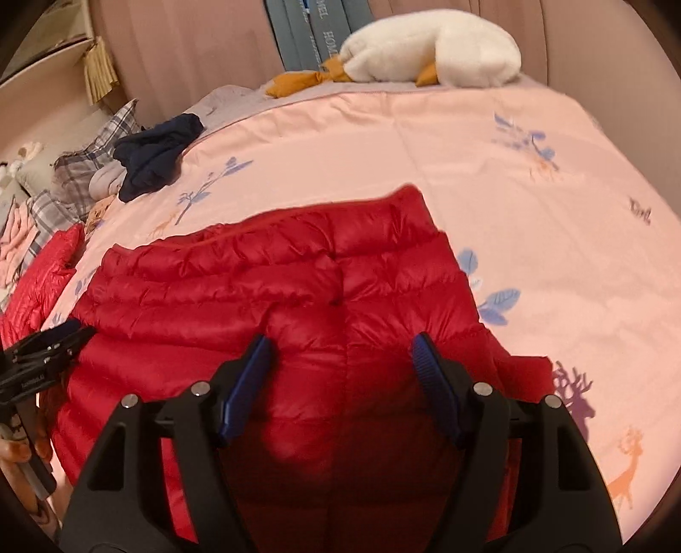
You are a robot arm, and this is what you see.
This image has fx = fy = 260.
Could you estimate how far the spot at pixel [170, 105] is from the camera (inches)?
roughly 41.1 in
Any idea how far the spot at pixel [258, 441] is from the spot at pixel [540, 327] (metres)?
roughly 0.187 m
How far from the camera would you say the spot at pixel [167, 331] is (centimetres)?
roughly 12.1 cm
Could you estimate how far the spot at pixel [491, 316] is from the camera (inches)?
roughly 6.4 in
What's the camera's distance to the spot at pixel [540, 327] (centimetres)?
roughly 14.3 cm
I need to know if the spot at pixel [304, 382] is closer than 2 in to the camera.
no
